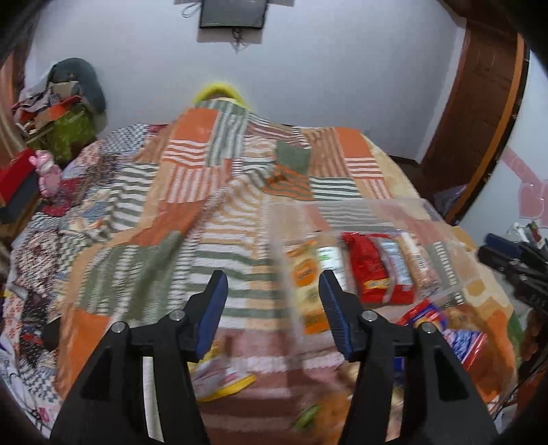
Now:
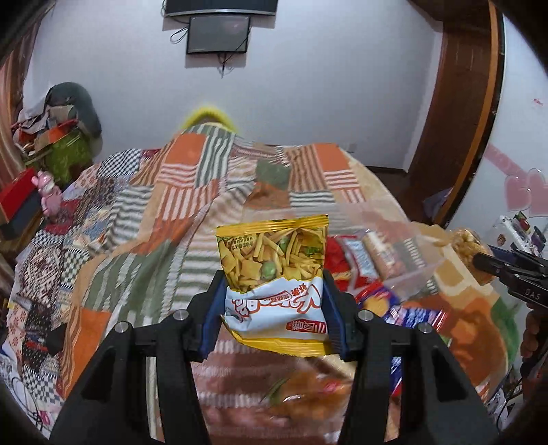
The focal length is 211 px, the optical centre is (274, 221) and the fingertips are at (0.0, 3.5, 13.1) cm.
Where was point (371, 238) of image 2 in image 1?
[405, 239]
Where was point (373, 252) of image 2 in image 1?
[407, 256]
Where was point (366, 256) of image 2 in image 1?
[402, 261]
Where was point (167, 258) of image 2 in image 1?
[175, 252]
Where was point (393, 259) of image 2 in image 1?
[427, 265]
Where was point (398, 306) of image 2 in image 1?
[449, 329]
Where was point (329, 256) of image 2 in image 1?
[363, 259]
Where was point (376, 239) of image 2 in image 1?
[410, 241]
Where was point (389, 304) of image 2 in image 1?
[442, 326]
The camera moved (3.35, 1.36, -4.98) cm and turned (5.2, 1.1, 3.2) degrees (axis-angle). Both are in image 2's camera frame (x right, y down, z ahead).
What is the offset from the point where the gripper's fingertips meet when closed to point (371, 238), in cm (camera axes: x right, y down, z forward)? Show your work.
Same point in image 1: (405, 239)
Lens distortion: too large to triangulate
Depth by eye ≈ 32.9 cm
Right of the camera ≈ 16.4 cm
Down from the camera ≈ 2.8 cm
Offset = (right, down, depth) - fingertips = (16.4, 2.8, 32.9) - (0.0, 3.5, 13.1) = (16.4, -0.7, 19.8) cm
Between the fingers? no
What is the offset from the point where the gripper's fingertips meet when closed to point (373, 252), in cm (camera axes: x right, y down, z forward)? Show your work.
Same point in image 1: (407, 256)
Lens distortion: too large to triangulate
Depth by eye ≈ 30.7 cm
Right of the camera ≈ 15.8 cm
Down from the camera ≈ 5.0 cm
Offset = (right, down, depth) - fingertips = (15.8, 5.0, 30.7) - (0.0, 3.5, 13.1) = (15.8, 1.5, 17.6) cm
Between the fingers? no
